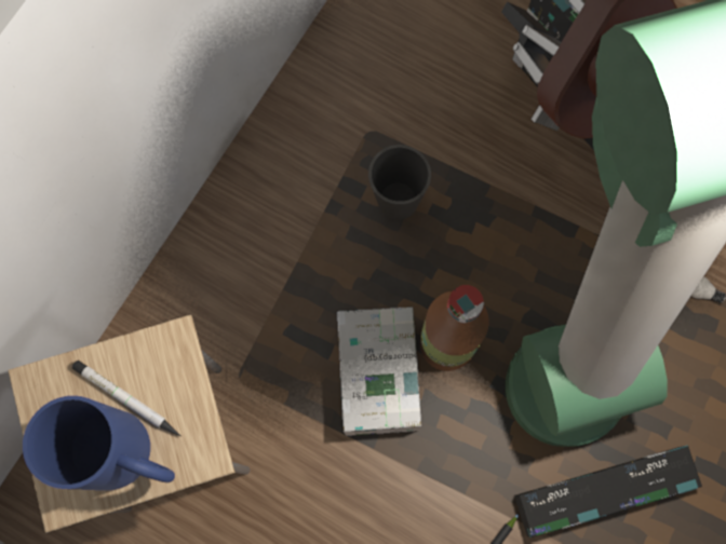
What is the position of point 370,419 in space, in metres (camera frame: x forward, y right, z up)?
(0.982, 0.007, -0.148)

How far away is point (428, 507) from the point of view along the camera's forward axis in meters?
1.03

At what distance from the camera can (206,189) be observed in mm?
1111

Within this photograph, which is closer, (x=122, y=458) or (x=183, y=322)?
(x=122, y=458)

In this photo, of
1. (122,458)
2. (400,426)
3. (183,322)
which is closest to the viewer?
(122,458)

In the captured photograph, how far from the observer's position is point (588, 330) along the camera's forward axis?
0.75m

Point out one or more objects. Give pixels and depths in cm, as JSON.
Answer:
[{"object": "box", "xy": [378, 371], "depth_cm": 99.2}, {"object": "mug", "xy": [84, 446], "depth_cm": 82.3}, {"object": "bulb", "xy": [708, 291], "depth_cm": 105.2}, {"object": "pen", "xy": [123, 396], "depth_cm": 82.7}]

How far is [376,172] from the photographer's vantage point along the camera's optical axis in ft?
3.42

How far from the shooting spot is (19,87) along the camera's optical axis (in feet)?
2.21

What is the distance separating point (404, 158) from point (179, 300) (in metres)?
0.29

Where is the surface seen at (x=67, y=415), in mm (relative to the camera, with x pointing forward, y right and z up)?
(774, -230, -112)

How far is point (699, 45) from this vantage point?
1.446ft

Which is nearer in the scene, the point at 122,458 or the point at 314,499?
the point at 122,458

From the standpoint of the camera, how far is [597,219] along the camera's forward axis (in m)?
1.10

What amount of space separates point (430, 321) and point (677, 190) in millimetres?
483

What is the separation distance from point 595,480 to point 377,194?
0.37 meters

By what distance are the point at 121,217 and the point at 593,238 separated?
0.51 metres

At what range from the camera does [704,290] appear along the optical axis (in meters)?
1.05
